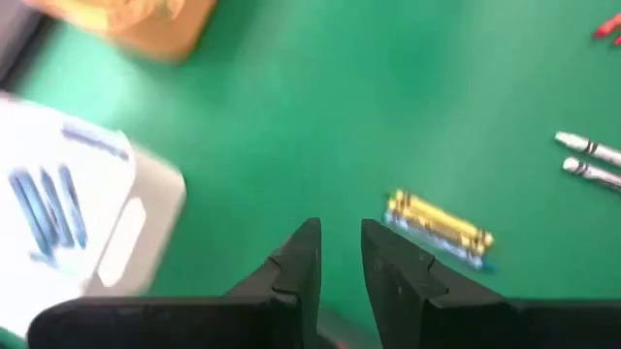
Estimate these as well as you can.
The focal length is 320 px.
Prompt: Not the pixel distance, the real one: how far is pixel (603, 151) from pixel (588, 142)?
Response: ~1.1 cm

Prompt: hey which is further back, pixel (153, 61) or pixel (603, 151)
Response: Pixel (153, 61) is farther.

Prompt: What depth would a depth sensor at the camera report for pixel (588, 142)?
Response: Estimated at 24.0 cm.

